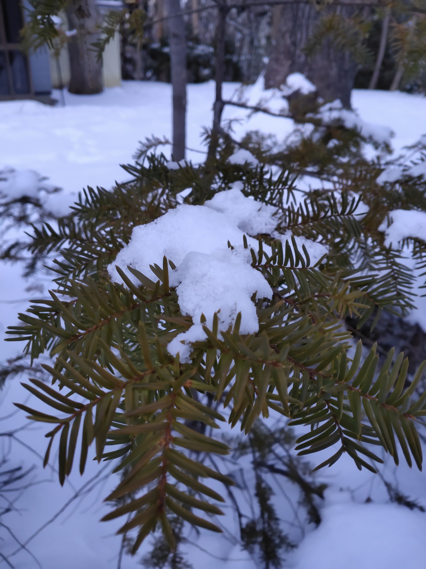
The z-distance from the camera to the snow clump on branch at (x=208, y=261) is thirteen inches.
